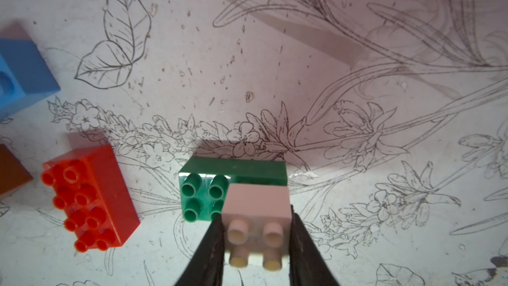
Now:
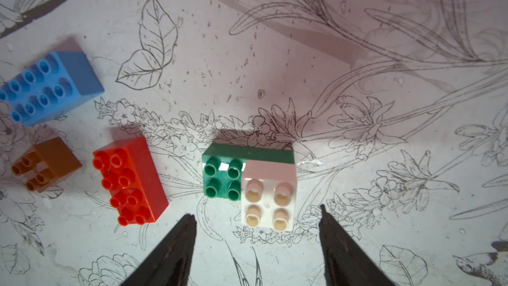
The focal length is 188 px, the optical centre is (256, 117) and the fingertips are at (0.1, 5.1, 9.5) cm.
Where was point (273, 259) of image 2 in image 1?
[260, 281]
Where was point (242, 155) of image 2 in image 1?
[227, 171]
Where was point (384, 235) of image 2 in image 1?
[381, 253]
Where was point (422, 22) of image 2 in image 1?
[428, 21]
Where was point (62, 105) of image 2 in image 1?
[1, 105]
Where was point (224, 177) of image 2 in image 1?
[205, 197]
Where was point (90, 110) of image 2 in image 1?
[43, 112]
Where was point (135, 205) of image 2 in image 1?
[96, 228]
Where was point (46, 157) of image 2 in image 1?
out of view
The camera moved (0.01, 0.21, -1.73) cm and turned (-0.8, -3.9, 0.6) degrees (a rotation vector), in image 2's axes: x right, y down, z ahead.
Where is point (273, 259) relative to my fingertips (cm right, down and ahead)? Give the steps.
Same point in image 1: (260, 281)
Lens distortion: small
With the camera's turn undone = (260, 281) rotated by (0.8, 3.9, -0.6) degrees = (274, 277)
Shift in y = 277 - 259 = 18 px
Pixels from centre = 277 - 117 = 160 px
Depth = (focal length * move down - pixels from centre * move ahead) / shift = (188 * 0.21 - 160 * (-1.73)) / 18 = (39.48 - (-276.8)) / 18 = 316.28 / 18 = 17.6 cm
Right of the camera ≈ 1.6 cm
Down from the camera ≈ 12.4 cm
Offset = (right, down, depth) - fingertips = (1.6, 12.4, 17.6) - (0.1, 5.1, 9.5) = (1.5, 7.3, 8.1) cm
Would closing now pinch that exact spot? no
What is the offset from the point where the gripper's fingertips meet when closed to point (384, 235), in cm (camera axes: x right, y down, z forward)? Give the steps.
Same point in image 1: (381, 253)
Lens distortion: small
With the camera's turn undone = (381, 253) rotated by (0.8, 3.9, -0.6) degrees = (400, 254)
Shift in y = 254 - 235 = 19 px
Pixels from centre = 254 - 117 = 137 px
Depth = (focal length * move down - pixels from centre * move ahead) / shift = (188 * 0.21 - 137 * (-1.73)) / 19 = (39.48 - (-237.01)) / 19 = 276.49 / 19 = 14.6 cm
Right of the camera ≈ 10.0 cm
Down from the camera ≈ 8.6 cm
Offset = (right, down, depth) - fingertips = (10.0, 8.6, 14.6) - (0.1, 5.1, 9.5) = (9.9, 3.5, 5.1) cm
Would closing now pinch that exact spot? no
